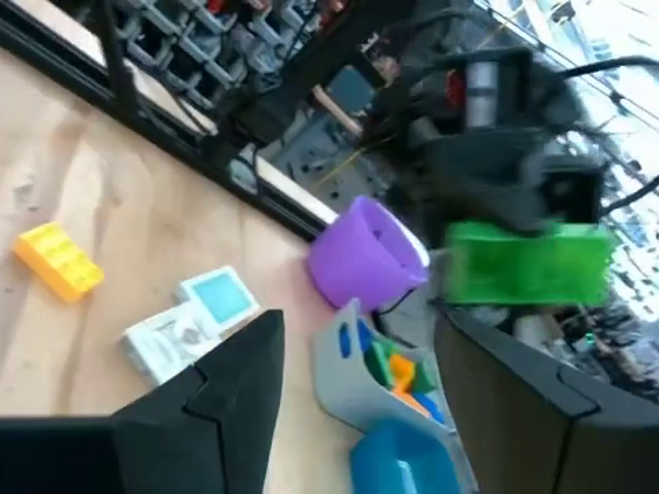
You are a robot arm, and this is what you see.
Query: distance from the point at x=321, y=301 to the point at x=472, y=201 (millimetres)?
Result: 506 mm
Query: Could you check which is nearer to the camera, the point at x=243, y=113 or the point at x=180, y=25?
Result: the point at x=243, y=113
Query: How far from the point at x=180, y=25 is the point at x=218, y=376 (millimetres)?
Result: 2195 mm
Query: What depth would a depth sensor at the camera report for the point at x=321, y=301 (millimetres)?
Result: 699 mm
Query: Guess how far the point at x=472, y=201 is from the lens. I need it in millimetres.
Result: 211 mm
